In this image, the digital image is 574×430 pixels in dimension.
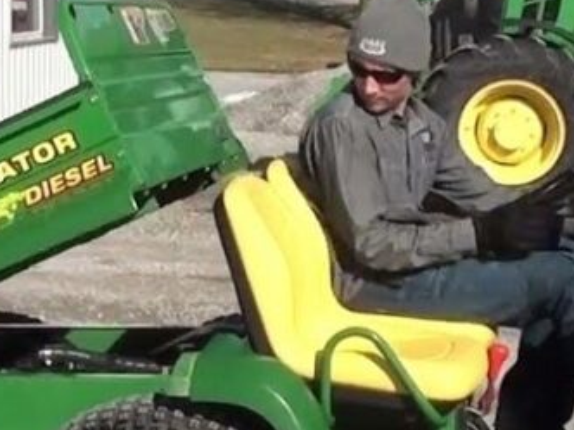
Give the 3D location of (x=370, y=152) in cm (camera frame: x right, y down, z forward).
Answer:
(22, -16, 550)

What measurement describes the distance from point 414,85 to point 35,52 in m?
12.8

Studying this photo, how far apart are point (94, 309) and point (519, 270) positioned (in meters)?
5.14

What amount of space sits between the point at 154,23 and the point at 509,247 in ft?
4.17

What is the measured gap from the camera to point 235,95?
17871mm

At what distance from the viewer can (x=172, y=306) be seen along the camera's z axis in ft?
34.5

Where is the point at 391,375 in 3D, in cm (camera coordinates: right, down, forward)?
(26, 39, 519)

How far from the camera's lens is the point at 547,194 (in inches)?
211

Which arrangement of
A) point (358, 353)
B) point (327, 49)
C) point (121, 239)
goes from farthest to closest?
point (327, 49), point (121, 239), point (358, 353)

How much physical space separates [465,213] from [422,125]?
30 centimetres

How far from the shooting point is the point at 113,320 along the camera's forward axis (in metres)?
10.1

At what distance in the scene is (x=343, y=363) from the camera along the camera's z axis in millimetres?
5229

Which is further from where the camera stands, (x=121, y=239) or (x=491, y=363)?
(x=121, y=239)

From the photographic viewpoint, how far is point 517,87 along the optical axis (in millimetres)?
13572

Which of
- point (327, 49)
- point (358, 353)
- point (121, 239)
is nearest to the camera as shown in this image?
point (358, 353)

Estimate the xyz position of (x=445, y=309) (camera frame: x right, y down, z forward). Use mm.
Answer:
(410, 246, 5475)

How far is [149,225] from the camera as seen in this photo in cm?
1345

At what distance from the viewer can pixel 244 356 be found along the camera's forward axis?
208 inches

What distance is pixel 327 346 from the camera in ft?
17.2

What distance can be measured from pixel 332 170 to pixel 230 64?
38.1 ft

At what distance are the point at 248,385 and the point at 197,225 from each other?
8537 mm

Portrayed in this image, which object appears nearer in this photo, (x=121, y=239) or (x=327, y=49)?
(x=121, y=239)
